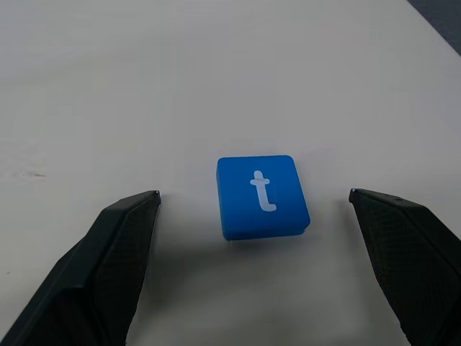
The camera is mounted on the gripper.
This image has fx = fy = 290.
Width across the blue block, please.
about 3.1 centimetres
What's the z-distance of the blue block from the camera?
about 10.3 centimetres
